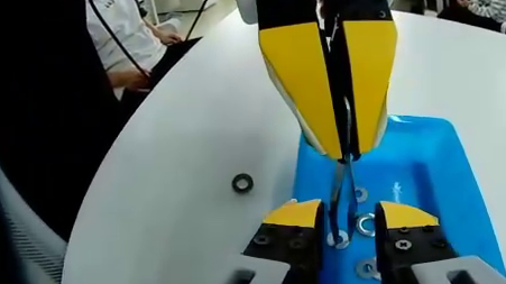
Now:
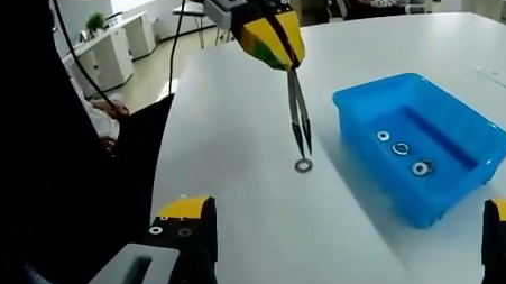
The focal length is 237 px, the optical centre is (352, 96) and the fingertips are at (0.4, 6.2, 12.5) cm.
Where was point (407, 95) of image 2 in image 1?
[427, 149]
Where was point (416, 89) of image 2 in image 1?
[441, 145]
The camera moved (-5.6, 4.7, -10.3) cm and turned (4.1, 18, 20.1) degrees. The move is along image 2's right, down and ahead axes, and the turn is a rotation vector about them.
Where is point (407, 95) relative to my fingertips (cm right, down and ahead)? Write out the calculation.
In image 1: (427, 149)
Lens distortion: small
Without the rotation = (427, 149) rotated by (-4.1, -18, -20.1) degrees = (368, 148)
Parallax in y = 148 - 95 = 53 px
Pixels from centre = 148 - 96 = 52 px
Depth = (focal length * move down - pixels from centre * move ahead) / parallax = (237 * 4.7 - 52 * (-10.3)) / 53 = (1113.9 - (-535.6)) / 53 = 1649.5 / 53 = 31.1 cm
Right of the camera: about 7.4 cm
Down from the camera: about 0.0 cm
From the fingertips = (right, down, depth) - fingertips = (7.4, 0.0, 31.1) - (0.4, 6.2, 12.5) = (7.0, -6.2, 18.6) cm
Between the fingers? no
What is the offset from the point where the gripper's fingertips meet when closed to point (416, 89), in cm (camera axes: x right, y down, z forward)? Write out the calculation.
In image 1: (441, 145)
Lens distortion: small
Without the rotation = (441, 145) rotated by (-4.1, -18, -20.1) degrees = (378, 139)
Parallax in y = 139 - 89 = 50 px
Pixels from centre = 139 - 96 = 43 px
Depth = (focal length * move down - pixels from centre * move ahead) / parallax = (237 * 4.7 - 43 * (-10.3)) / 50 = (1113.9 - (-442.9)) / 50 = 1556.8 / 50 = 31.1 cm
Right of the camera: about 8.6 cm
Down from the camera: about -0.9 cm
From the fingertips = (right, down, depth) - fingertips = (8.6, -0.9, 31.1) - (0.4, 6.2, 12.5) = (8.2, -7.1, 18.6) cm
Between the fingers? no
